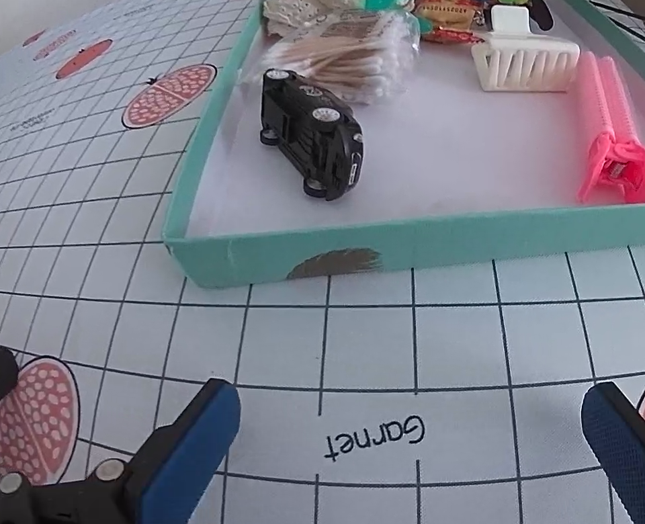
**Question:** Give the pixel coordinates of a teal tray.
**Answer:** [467, 238]

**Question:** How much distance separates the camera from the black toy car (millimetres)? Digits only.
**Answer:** 153

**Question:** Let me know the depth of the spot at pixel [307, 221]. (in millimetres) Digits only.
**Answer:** 159

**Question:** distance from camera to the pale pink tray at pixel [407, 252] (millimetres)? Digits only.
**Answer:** Not visible

